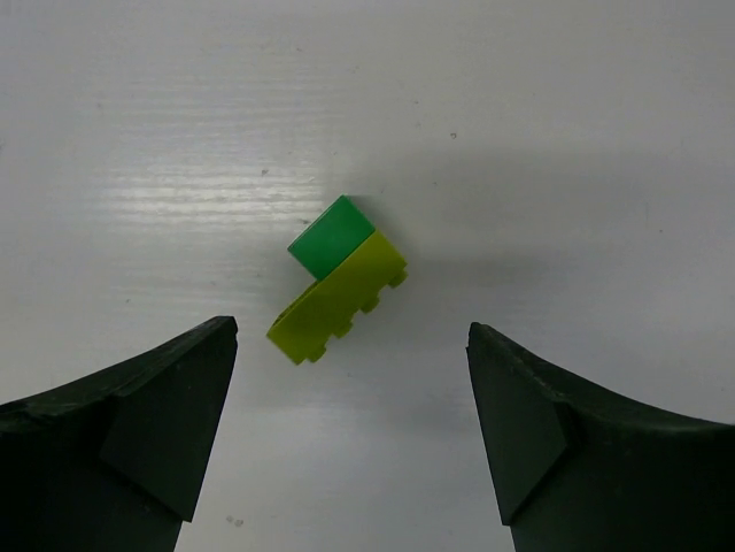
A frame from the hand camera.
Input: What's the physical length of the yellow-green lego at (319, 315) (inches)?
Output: 2.5 inches
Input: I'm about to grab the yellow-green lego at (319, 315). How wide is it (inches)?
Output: 0.8 inches
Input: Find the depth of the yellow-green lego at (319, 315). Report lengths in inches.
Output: 7.3 inches
